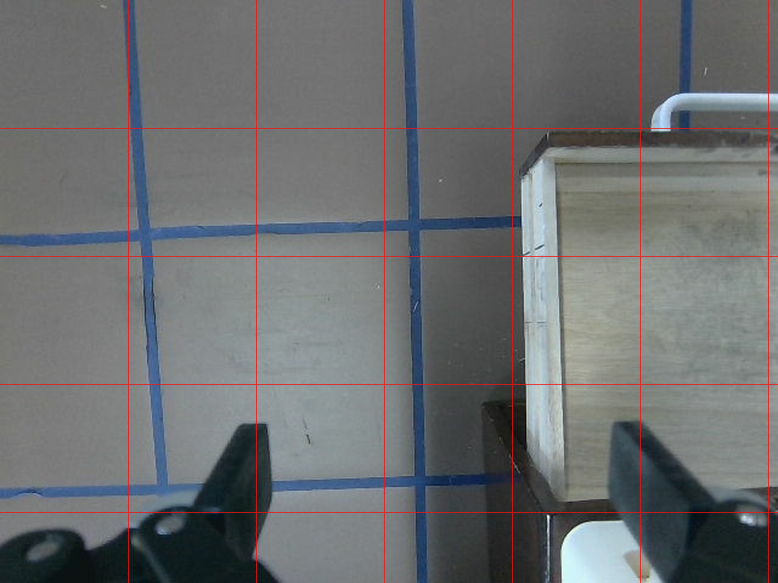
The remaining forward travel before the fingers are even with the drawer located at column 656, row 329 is 240 mm.
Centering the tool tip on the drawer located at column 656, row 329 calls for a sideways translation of 164 mm to the right.
